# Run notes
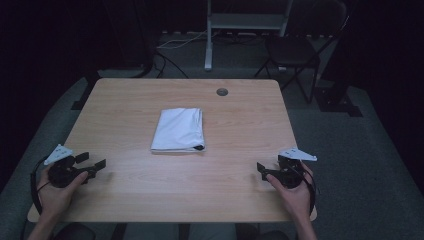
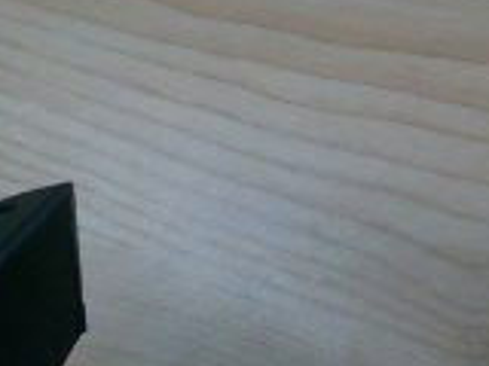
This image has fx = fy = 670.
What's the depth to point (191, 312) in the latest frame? Approx. 12.3 centimeters
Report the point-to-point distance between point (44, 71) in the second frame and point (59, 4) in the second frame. Approx. 2.6 centimeters
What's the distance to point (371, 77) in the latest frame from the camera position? Approx. 15.1 centimeters
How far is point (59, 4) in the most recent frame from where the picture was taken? Approx. 18.3 centimeters
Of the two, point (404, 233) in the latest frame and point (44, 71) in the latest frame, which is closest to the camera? Point (404, 233) in the latest frame
